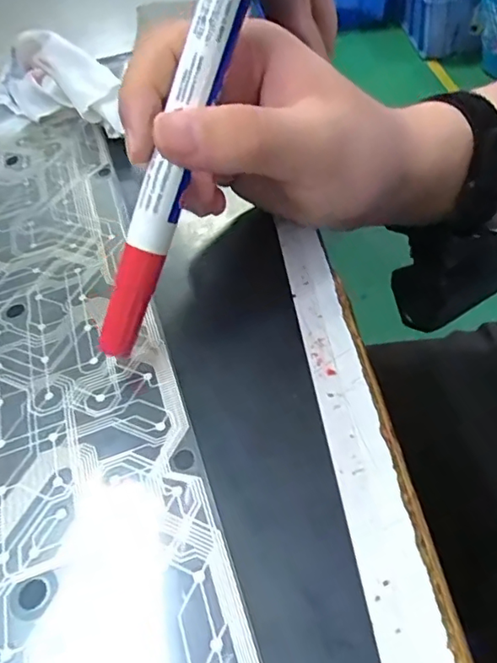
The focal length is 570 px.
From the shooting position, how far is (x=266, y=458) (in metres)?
0.194

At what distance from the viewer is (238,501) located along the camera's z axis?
0.609ft

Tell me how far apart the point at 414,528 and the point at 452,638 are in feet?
0.098

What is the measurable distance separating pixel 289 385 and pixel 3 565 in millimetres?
109

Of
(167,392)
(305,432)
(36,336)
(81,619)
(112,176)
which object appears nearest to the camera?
(81,619)

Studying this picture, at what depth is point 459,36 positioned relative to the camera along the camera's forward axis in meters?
2.245

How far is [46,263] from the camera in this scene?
0.898ft

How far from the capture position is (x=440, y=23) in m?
2.207

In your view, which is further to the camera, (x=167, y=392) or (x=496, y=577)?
(x=496, y=577)

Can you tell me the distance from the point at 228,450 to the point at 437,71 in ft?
8.078

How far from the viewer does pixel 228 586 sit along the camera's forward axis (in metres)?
0.171

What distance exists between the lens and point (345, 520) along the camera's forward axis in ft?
0.577

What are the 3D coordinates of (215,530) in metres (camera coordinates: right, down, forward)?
(-0.010, 0.062, 0.181)

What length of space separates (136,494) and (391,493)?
0.083m

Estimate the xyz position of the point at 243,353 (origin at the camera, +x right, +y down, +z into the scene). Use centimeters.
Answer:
(-0.2, 0.9, 22.9)

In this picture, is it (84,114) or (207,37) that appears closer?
(207,37)

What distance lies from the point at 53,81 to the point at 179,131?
0.700ft

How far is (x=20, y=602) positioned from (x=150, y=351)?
0.312 ft

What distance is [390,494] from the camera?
18.1cm

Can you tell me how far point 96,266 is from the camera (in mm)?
267

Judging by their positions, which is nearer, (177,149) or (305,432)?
(177,149)

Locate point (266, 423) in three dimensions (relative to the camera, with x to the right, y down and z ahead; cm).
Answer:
(0.6, 3.2, 20.3)

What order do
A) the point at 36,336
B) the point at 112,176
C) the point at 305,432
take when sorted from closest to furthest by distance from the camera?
the point at 305,432 < the point at 36,336 < the point at 112,176
